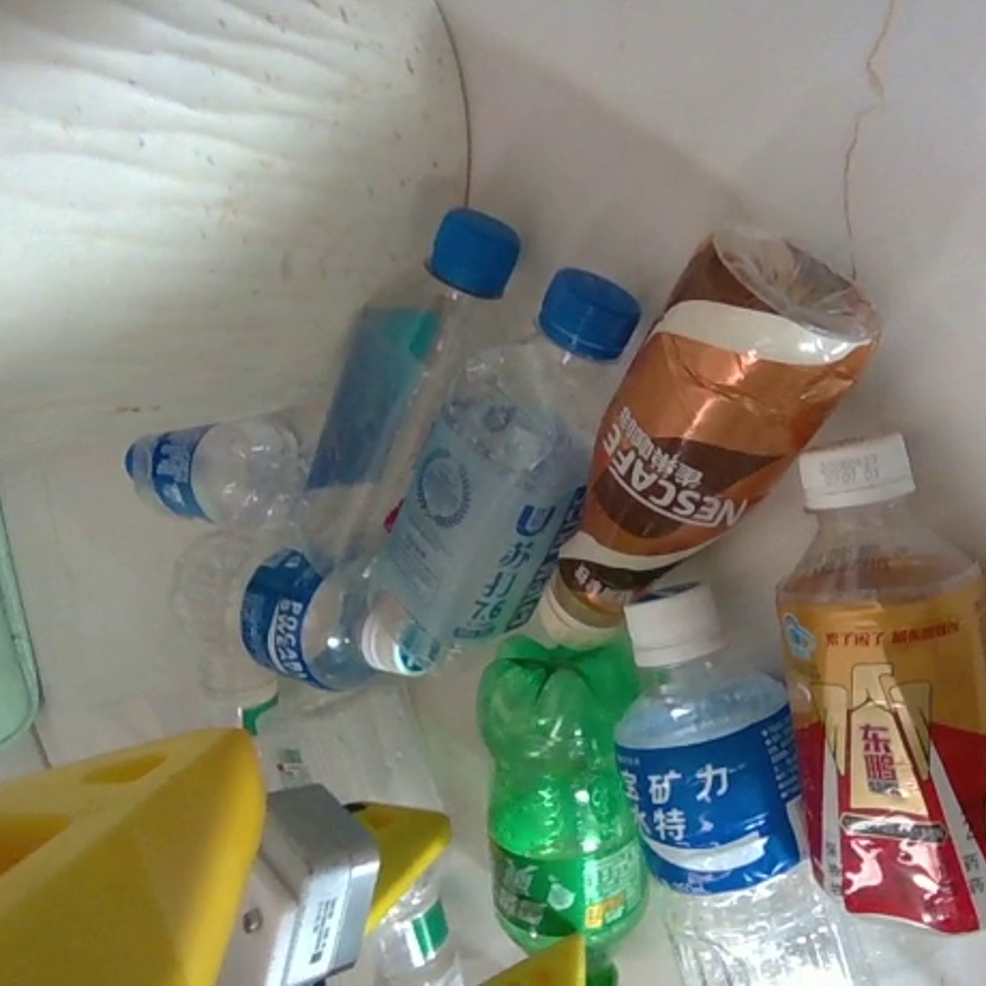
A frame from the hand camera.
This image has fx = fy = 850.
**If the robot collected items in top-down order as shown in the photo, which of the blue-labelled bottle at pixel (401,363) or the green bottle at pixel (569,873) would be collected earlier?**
the blue-labelled bottle

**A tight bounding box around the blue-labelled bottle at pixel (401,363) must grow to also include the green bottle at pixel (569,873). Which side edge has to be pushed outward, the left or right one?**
right

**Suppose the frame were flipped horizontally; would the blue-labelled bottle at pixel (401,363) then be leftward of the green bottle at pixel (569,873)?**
no

